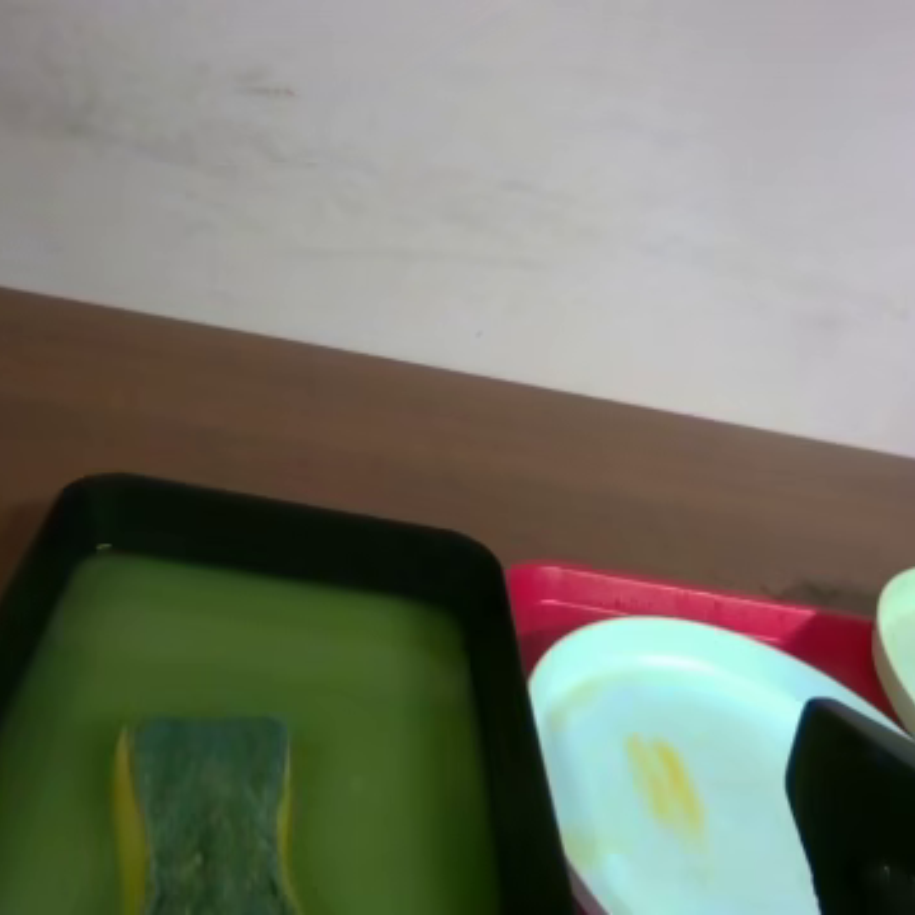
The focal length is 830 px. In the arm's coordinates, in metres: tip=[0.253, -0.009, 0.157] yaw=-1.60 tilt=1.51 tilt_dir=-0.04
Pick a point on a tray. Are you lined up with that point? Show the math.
Tray: at (181, 580)
Where the gripper would land if it went straight down: below the picture
Gap right in the picture ≈ -0.055 m
Gap up in the picture ≈ 0.219 m
Picture right, in the arm's axes = (cos(yaw), sin(yaw)) = (cos(-1.60), sin(-1.60)) = (-0.029, -1.000)
Picture up, in the arm's axes = (-sin(yaw), cos(yaw)) = (1.000, -0.029)
Move = gap right × picture right + gap up × picture up = -0.055 × (-0.029, -1.000) + 0.219 × (1.000, -0.029) = (0.221, 0.049) m
Target = tip + move = (0.253, -0.009) + (0.221, 0.049) = (0.474, 0.040) m
Length of the move = √(0.221² + 0.049²) = 0.226 m
Lined up (within 0.02 m)? 0.226 ≥ 0.02, so no
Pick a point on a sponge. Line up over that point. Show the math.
Sponge: at (199, 766)
Where the gripper would land if it went straight down: below the picture
Gap right in the picture ≈ -0.027 m
Gap up in the picture ≈ 0.110 m
Picture right, in the arm's axes = (cos(yaw), sin(yaw)) = (cos(-1.60), sin(-1.60)) = (-0.029, -1.000)
Picture up, in the arm's axes = (-sin(yaw), cos(yaw)) = (1.000, -0.029)
Move = gap right × picture right + gap up × picture up = -0.027 × (-0.029, -1.000) + 0.110 × (1.000, -0.029) = (0.111, 0.024) m
Target = tip + move = (0.253, -0.009) + (0.111, 0.024) = (0.364, 0.015) m
Length of the move = √(0.111² + 0.024²) = 0.114 m
Lined up before the move (within 0.02 m)? 0.114 ≥ 0.02, so no
